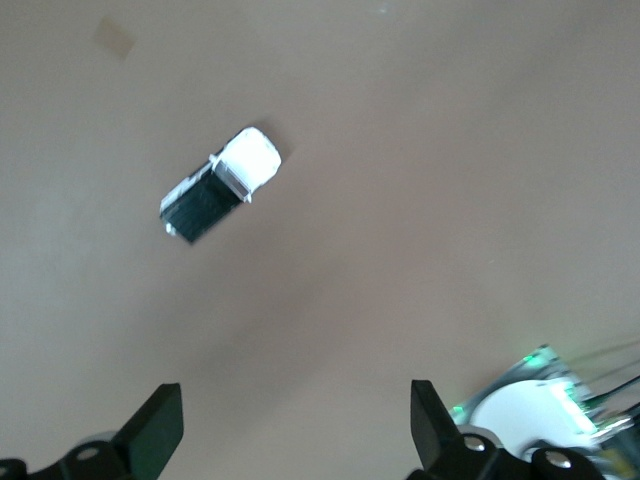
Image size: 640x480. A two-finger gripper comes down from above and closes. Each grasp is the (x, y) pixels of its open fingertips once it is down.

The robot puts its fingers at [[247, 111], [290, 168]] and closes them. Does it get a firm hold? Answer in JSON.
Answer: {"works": false, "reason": "slips"}

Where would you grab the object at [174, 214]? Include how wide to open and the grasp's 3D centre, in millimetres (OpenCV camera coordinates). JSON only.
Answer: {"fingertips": [[197, 156], [246, 207]], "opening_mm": 70, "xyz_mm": [-103, -63, 398]}

